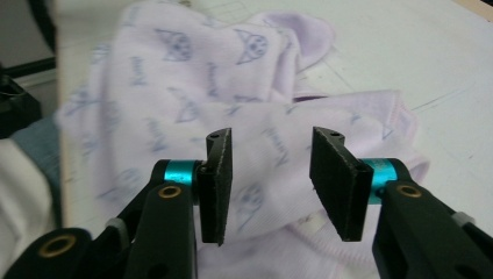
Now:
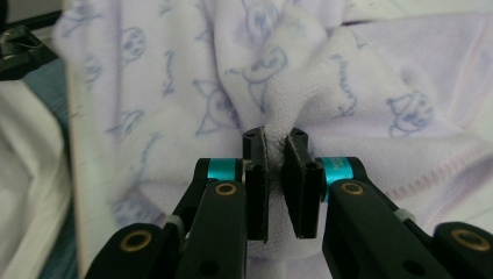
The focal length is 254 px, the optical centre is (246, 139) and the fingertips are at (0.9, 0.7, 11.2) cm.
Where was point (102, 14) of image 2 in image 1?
[98, 99]
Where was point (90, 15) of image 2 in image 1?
[88, 100]
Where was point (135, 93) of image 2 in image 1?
[125, 155]
